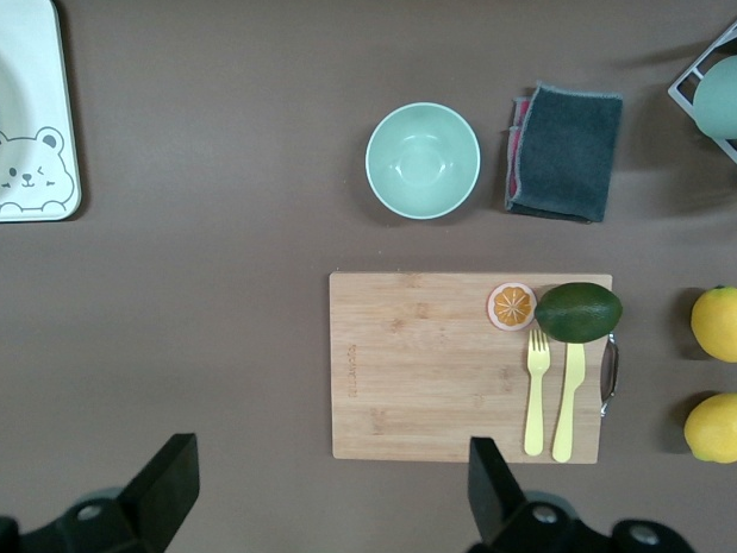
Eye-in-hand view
[request] The point at (689, 330) vs the point at (624, 545): how much deeper into the scene is the first (centimeters)?
[reply] My estimate is 45.6 cm.
[request] Compute the depth of the point at (408, 184) in camera coordinates. (in centimeters)
[reply] I'd say 53.6 cm.
[request] Measure the straight-line distance from the point at (624, 545) to the point at (97, 259). (in centimeters)
[reply] Approximately 63.6 cm.
[request] What's the range from the camera to the point at (300, 331) (centimeters)?
[reply] I'd say 57.9 cm.
[request] The point at (288, 105) is how far from the point at (689, 330) (centimeters)?
[reply] They're about 55.0 cm apart.
[request] Please tell me the depth of the point at (97, 259) as seen from the camera. (in centimeters)
[reply] That's 58.2 cm.
